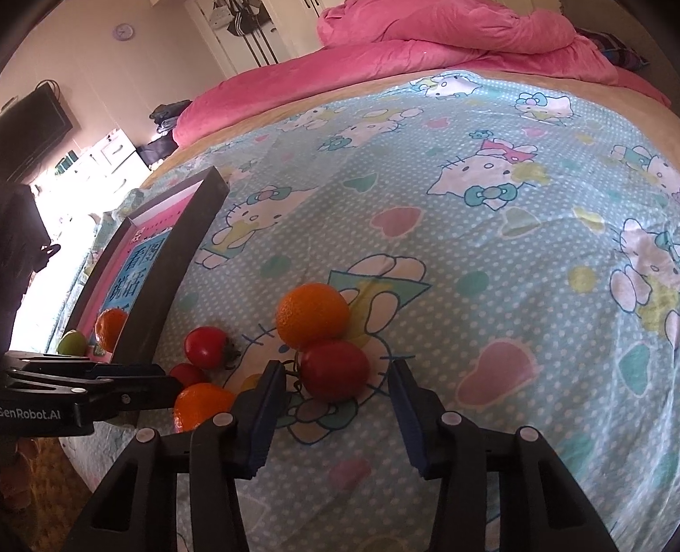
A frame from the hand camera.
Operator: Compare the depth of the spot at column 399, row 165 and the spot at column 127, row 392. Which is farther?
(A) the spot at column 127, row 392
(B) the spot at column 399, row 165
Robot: (B)
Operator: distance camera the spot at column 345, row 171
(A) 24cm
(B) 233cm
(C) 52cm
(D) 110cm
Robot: (A)
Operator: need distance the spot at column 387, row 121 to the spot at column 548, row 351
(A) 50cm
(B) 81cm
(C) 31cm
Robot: (C)
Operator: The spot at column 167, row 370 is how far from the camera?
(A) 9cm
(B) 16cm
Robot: (B)
